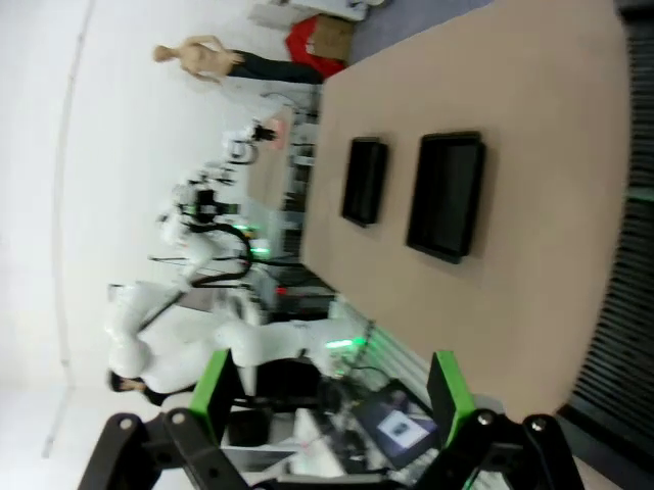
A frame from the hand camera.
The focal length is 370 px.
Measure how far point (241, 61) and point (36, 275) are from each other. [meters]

2.94

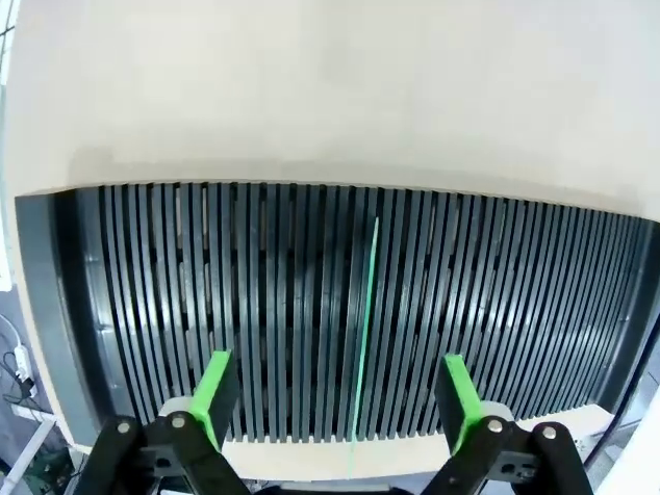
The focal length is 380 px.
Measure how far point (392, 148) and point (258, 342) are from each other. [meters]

0.14

